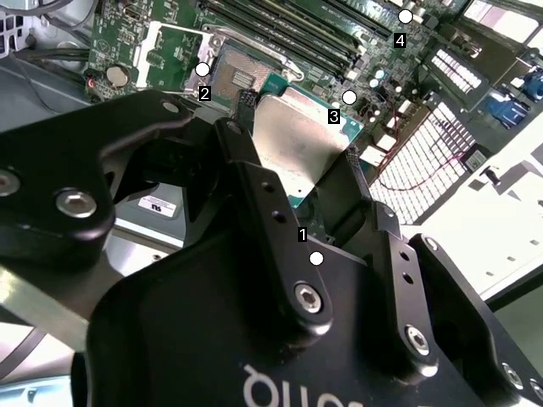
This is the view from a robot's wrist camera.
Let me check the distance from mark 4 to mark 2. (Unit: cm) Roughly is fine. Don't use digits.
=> nineteen centimetres
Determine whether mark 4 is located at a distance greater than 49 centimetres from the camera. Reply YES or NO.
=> NO
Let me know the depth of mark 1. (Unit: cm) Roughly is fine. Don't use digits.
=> nine centimetres
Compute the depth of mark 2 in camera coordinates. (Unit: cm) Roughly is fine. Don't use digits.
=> thirty-two centimetres
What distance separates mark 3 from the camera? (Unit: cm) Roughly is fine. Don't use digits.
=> thirty-three centimetres
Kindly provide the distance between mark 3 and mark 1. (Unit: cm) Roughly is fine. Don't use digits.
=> twenty-eight centimetres
